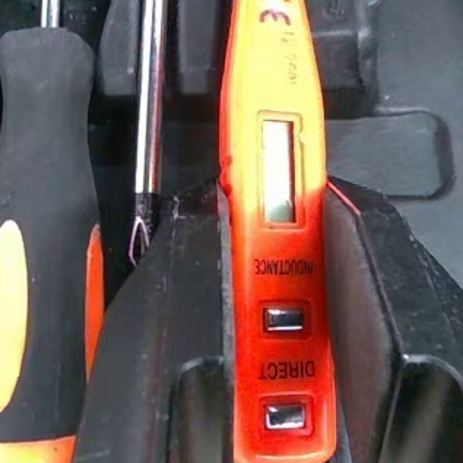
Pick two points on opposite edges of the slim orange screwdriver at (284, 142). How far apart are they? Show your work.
Real span ≈ 1.7 cm
Edge pixels: (221, 145), (324, 141)
Span in the image = sqrt((324 - 221)^2 + (145 - 141)^2) = 103 px
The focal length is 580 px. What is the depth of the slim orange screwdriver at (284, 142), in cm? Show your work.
Depth = focal length * real span / span in the image = 580 * 1.7 / 103 = 9.6 cm
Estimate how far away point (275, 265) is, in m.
0.089
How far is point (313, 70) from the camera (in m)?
0.100
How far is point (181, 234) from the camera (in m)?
0.079
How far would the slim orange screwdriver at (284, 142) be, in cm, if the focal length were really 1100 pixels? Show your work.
Depth = focal length * real span / span in the image = 1100 * 1.7 / 103 = 18.2 cm
